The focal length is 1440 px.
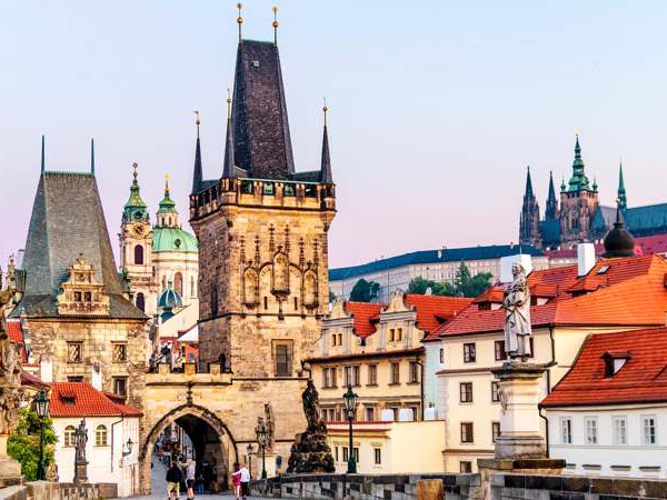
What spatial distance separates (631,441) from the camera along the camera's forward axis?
145 ft

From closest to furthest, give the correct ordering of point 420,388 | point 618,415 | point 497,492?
1. point 497,492
2. point 618,415
3. point 420,388

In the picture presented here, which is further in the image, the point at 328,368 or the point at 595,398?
the point at 328,368

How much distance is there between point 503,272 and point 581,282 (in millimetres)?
16101

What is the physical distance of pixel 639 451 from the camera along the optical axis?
144 ft

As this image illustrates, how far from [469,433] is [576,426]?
1098 cm

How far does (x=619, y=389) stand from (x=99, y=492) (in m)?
16.9

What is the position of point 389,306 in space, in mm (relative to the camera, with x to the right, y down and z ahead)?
(2799, 2799, 71533)

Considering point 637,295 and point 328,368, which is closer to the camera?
point 637,295

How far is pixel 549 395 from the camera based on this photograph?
163 feet

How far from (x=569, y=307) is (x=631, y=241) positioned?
22.4 meters

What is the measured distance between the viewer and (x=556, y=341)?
5175 cm

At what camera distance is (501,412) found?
84.6ft

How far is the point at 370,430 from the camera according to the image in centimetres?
6077

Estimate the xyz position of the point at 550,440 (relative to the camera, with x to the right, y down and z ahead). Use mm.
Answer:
(7409, 6499, 48849)

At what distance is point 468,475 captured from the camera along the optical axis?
24.5 meters

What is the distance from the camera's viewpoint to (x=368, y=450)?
201 ft

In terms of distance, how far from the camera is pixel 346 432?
63904 millimetres

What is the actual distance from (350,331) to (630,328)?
2387 centimetres

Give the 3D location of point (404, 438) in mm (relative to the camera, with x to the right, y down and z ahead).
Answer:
(2934, 7830, 59624)

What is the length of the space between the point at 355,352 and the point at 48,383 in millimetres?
15960

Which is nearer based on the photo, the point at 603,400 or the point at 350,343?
the point at 603,400

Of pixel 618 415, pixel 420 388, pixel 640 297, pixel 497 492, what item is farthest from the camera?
pixel 420 388
